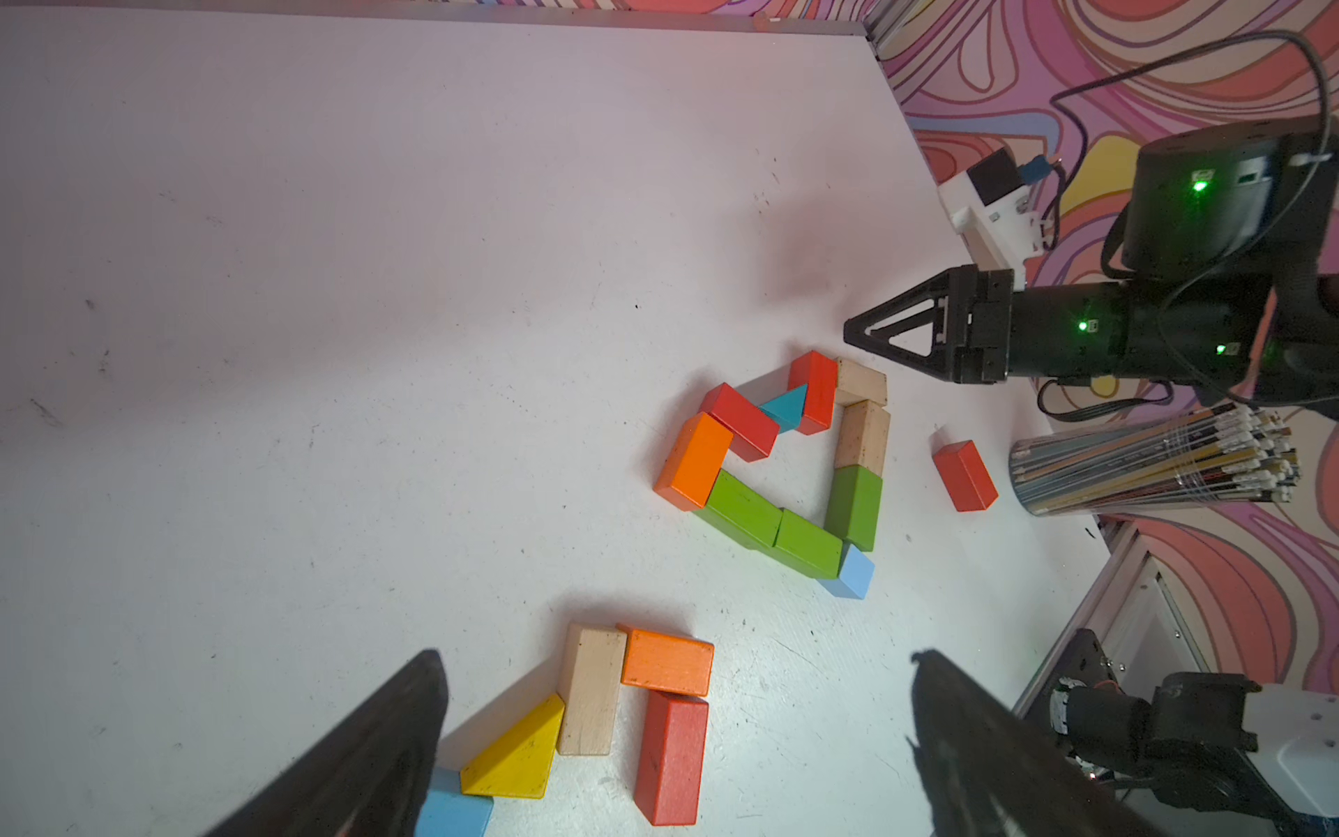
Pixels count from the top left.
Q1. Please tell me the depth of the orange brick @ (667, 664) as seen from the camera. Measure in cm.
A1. It's roughly 28.8 centimeters from the lens.

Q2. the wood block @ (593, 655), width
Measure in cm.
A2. 3.5 centimeters

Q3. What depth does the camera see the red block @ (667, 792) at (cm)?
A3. 27.1 centimeters from the camera.

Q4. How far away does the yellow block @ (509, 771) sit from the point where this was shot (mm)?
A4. 240 millimeters or so.

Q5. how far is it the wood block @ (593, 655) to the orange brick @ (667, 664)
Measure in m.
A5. ~0.048 meters

